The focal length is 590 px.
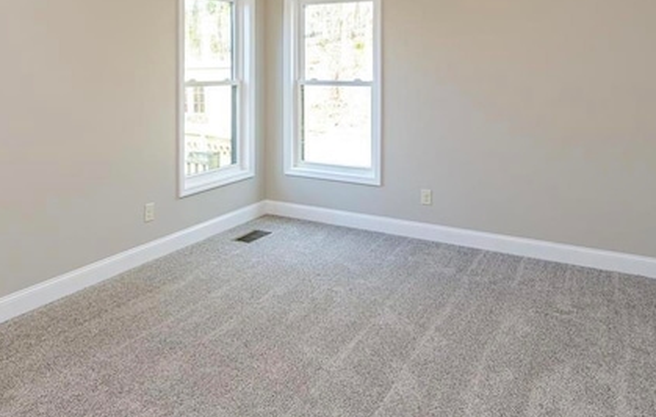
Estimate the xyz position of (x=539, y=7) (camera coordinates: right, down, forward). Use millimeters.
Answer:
(1472, -1412, 4168)

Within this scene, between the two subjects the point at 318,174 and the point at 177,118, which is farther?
the point at 318,174

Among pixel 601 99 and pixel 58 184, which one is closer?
pixel 58 184

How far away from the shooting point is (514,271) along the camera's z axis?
4157 millimetres

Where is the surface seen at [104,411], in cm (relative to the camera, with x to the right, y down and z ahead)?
(-90, 81, 233)

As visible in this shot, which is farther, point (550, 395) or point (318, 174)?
point (318, 174)

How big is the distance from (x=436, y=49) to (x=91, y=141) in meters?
2.67

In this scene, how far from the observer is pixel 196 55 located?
4.56 meters

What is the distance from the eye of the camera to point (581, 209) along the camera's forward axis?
4.28 m

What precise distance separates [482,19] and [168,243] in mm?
2864

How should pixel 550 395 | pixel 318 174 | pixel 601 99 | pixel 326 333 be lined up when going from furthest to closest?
pixel 318 174
pixel 601 99
pixel 326 333
pixel 550 395

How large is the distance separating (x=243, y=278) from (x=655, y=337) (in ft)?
7.70

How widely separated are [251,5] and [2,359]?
11.5 feet

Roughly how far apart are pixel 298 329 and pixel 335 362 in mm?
397

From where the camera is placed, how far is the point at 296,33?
17.0ft

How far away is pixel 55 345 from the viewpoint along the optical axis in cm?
288

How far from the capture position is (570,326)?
328 cm

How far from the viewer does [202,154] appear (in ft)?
15.9

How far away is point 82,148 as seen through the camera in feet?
11.5

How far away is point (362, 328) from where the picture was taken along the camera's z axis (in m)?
3.19

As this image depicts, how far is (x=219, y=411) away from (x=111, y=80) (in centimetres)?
231

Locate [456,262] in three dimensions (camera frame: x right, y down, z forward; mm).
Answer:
(916, 385, 4328)

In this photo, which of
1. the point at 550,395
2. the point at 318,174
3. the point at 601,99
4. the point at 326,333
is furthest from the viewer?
the point at 318,174
